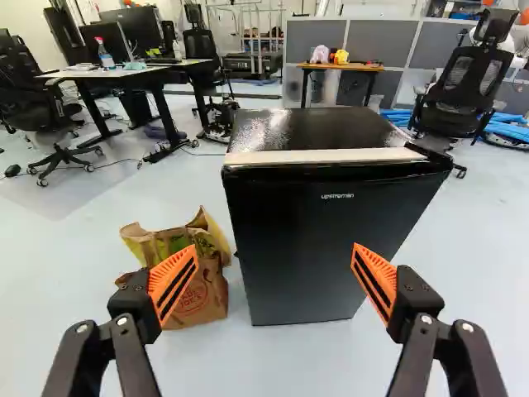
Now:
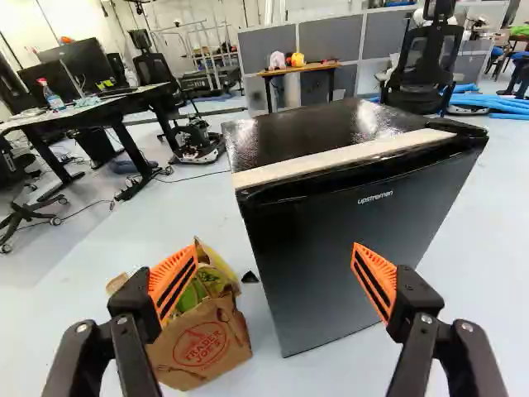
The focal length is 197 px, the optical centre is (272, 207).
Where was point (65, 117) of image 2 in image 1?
[113, 76]
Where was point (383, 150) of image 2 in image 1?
[358, 158]
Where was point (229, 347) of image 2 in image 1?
[208, 304]
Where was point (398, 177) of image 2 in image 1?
[361, 183]
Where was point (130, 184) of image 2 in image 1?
[158, 149]
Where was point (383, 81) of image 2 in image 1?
[419, 94]
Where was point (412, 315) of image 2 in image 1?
on the gripper
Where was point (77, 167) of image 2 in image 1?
[116, 124]
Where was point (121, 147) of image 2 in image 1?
[157, 114]
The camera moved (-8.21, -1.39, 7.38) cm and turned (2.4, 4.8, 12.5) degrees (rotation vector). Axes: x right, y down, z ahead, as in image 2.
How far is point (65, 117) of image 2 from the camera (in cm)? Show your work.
Match in image 1: (113, 76)
Lens distortion: too large to triangulate
Depth by eye ≈ 124.1 cm
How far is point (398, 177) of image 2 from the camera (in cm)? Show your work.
Match in image 1: (361, 183)
Lens distortion: small
With the camera's turn undone = (361, 183) rotated by (-2.4, -4.8, -12.5) degrees = (335, 176)
Parallax in x = 335 - 398 = -63 px
Pixels from centre = 335 - 272 = 63 px
Depth = (focal length × move right - pixels from centre × move ahead) / parallax = (197 × (-8.21) - 63 × 7.38) / (-63) = (-1617.37 - 464.94) / (-63) = -2082.31 / (-63) = 33.1 cm
